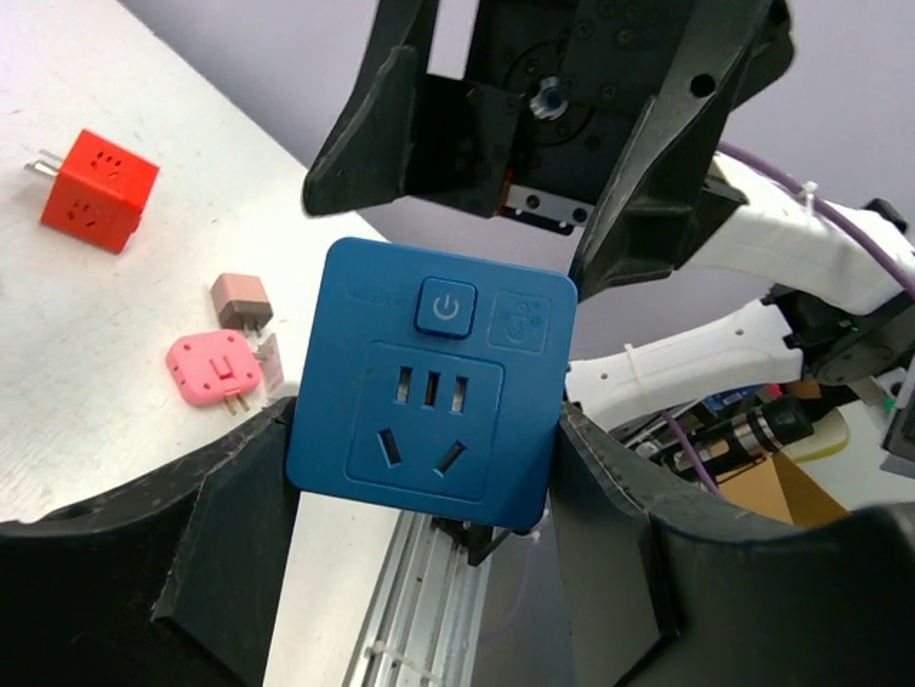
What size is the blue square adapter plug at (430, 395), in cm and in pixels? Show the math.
Physical size ≈ 5.9 cm
Opposite edges: (410, 510), (455, 255)
Apparent size = sqrt((455 - 410)^2 + (510 - 255)^2) = 259 px
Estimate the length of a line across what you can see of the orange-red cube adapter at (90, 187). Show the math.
Physical size ≈ 9.0 cm
Opposite edges: (30, 163), (143, 209)
Apparent size = sqrt((143 - 30)^2 + (209 - 163)^2) = 122 px
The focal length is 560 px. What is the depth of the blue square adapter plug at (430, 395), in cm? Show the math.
Depth = focal length * physical size / apparent size = 560 * 5.9 / 259 = 12.8 cm
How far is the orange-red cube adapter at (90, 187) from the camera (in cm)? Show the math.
Depth = focal length * physical size / apparent size = 560 * 9.0 / 122 = 41.3 cm
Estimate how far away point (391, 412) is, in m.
0.127
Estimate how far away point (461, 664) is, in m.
0.475
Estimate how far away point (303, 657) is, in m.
0.390
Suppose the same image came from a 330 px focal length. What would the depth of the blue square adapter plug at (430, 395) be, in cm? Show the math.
Depth = focal length * physical size / apparent size = 330 * 5.9 / 259 = 7.5 cm
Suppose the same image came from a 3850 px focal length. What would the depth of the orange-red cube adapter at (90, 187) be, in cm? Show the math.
Depth = focal length * physical size / apparent size = 3850 * 9.0 / 122 = 284.0 cm
